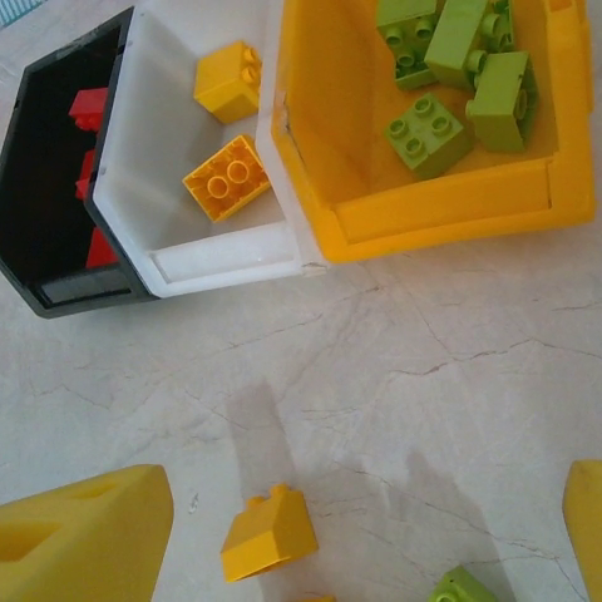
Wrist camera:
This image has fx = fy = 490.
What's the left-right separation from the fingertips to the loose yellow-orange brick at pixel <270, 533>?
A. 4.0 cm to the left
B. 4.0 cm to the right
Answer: A
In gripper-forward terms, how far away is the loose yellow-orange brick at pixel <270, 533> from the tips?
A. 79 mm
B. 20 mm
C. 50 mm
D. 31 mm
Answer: A
